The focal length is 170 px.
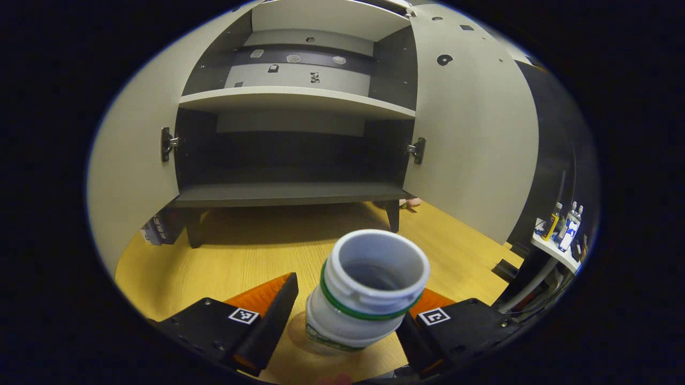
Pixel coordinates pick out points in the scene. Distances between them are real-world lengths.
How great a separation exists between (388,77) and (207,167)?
1.951ft

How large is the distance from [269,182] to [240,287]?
0.775ft

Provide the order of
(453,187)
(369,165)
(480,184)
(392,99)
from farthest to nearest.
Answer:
(369,165) → (392,99) → (453,187) → (480,184)

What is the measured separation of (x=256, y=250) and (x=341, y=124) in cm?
44.4

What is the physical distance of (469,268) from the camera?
268 millimetres

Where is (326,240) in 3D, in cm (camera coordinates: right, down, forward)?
(-3.1, 10.4, 33.2)

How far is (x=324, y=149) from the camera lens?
0.509 meters

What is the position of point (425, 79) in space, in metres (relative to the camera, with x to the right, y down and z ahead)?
(0.177, -0.278, 0.249)

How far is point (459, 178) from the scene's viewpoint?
0.221 meters

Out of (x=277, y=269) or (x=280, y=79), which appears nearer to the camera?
(x=277, y=269)

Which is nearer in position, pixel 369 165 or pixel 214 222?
pixel 214 222

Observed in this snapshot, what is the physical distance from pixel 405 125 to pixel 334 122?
226mm

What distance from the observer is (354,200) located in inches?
12.32

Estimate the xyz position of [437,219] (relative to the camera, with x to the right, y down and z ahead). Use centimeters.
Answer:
(30.1, 8.7, 47.1)

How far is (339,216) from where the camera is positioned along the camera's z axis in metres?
0.422

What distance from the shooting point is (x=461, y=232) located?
1.335 feet

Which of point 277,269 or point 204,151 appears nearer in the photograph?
point 277,269

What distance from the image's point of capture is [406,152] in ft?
1.113

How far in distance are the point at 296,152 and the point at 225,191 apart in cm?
27.6

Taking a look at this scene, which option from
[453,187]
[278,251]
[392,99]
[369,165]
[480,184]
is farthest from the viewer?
[369,165]

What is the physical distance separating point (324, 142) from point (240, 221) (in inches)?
13.62

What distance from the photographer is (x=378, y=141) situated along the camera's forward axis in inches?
17.42

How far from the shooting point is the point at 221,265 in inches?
8.48
